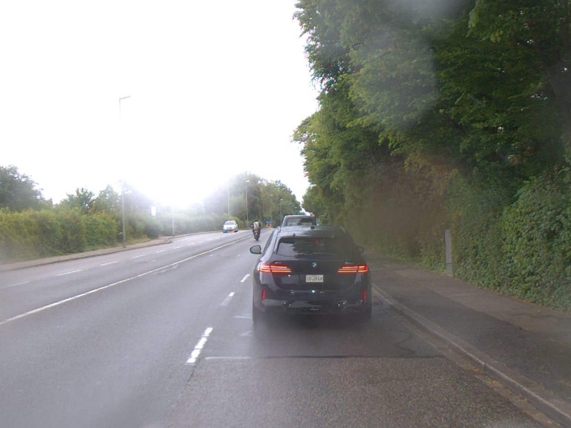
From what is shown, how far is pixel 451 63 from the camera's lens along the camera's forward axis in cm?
1200

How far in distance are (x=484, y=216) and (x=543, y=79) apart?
4201mm

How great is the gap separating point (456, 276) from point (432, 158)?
3.29 meters

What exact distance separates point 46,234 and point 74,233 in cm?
541

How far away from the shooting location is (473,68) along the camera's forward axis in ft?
42.4

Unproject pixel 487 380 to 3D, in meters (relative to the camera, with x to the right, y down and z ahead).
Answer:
(2.02, 1.59, 7.45)

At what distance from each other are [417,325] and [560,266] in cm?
237

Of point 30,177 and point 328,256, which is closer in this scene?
point 328,256

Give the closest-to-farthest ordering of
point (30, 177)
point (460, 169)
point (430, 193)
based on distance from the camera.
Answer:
point (460, 169) < point (430, 193) < point (30, 177)

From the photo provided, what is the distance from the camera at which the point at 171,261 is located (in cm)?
3037

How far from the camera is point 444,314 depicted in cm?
1185

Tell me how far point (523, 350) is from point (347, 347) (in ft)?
9.47

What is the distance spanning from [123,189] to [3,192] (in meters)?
8.47

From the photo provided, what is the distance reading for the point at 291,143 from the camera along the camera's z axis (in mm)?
75581

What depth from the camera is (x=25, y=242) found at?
36.4 meters

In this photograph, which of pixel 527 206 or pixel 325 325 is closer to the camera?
pixel 325 325

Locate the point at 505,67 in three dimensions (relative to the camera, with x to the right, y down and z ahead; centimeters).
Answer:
(423, -269, 1436)

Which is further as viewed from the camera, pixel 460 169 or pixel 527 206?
pixel 460 169

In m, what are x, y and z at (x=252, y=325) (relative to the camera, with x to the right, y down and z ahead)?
(-0.48, 1.53, 10.74)

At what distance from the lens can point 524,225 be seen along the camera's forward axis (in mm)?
12723

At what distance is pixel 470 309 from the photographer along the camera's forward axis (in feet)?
40.4

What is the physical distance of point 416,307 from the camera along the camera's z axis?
13.0 metres

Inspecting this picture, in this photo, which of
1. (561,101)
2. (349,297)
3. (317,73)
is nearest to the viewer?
(349,297)
